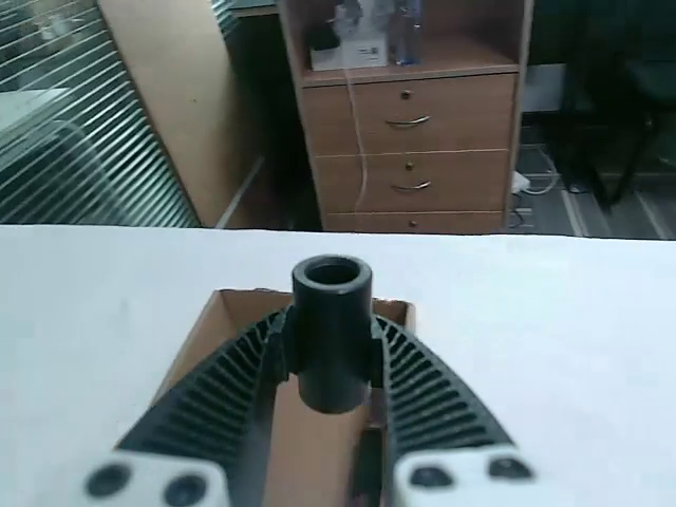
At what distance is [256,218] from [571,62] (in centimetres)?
118.2

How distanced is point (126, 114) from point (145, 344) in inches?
31.89

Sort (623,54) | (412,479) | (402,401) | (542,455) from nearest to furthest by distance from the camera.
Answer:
(412,479), (402,401), (542,455), (623,54)

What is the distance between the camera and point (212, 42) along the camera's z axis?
127.0cm

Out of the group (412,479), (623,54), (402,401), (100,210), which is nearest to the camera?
(412,479)

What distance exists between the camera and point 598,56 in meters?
1.53

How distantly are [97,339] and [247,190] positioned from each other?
3.523 feet

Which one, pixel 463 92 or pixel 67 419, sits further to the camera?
pixel 463 92

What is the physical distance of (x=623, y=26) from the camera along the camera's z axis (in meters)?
1.44

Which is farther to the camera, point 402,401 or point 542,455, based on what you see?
point 542,455

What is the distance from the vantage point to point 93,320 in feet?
1.42

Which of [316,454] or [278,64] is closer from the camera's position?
[316,454]

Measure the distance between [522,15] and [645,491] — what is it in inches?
37.38

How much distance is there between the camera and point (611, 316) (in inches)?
14.42

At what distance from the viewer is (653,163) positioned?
160.6 cm

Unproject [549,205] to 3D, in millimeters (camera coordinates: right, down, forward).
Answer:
(640, -154, 1513)

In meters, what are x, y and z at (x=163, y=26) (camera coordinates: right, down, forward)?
(-0.415, -0.511, 1.075)

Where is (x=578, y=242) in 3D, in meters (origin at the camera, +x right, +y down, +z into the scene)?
(0.209, -0.010, 0.433)

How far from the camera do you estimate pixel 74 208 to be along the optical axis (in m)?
0.97

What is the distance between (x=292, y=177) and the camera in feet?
5.94

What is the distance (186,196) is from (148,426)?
1.17 meters

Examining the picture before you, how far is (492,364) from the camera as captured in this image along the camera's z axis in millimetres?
347

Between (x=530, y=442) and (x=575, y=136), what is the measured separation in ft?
5.82
